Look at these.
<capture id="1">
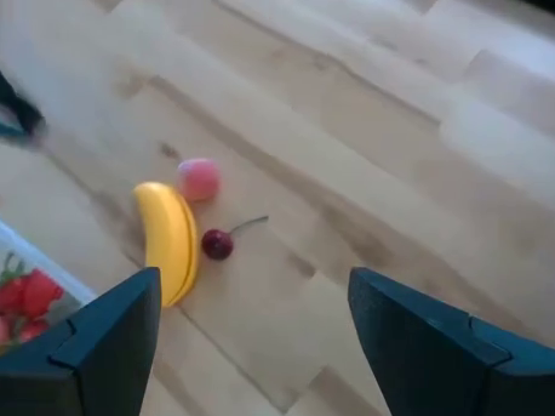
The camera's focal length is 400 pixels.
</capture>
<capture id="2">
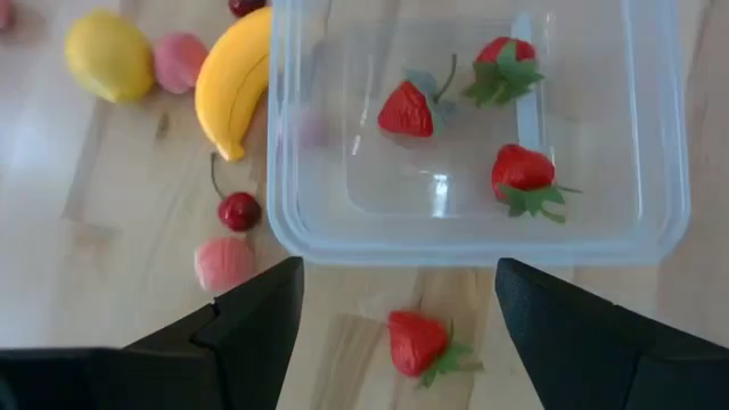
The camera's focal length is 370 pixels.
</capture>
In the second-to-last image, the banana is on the left.
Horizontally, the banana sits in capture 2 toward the left.
